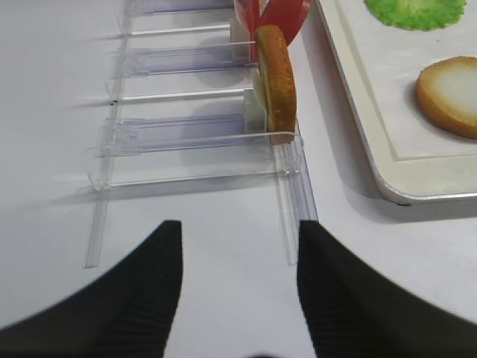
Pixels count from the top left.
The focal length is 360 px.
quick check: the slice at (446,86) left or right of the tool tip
Right
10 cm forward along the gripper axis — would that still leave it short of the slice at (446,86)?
Yep
